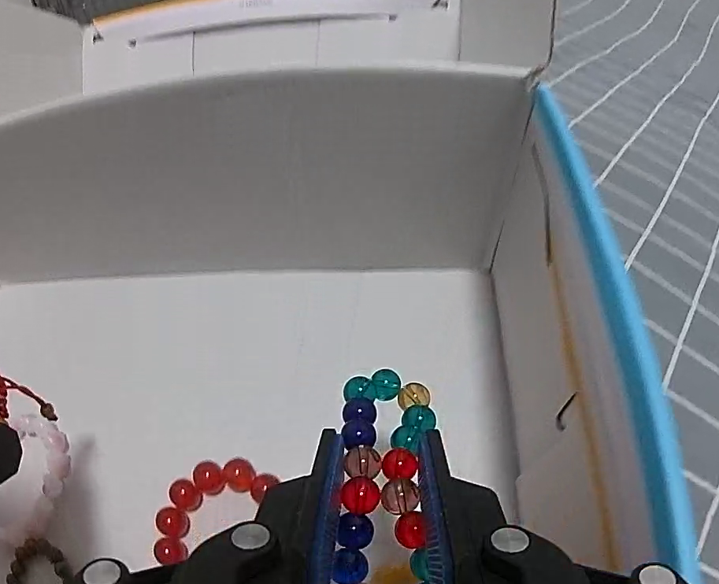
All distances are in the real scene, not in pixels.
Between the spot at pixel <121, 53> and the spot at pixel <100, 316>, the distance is 0.268 metres.
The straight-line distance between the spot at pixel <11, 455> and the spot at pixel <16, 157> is 0.143 metres.
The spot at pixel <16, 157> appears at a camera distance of 0.186 metres.
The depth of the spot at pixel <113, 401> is 0.217 metres.
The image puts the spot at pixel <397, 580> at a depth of 0.158 metres.
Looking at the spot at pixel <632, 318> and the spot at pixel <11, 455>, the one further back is the spot at pixel <11, 455>.
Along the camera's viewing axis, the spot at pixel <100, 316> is 0.248 metres out.
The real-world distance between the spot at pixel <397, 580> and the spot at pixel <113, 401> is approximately 0.159 metres.
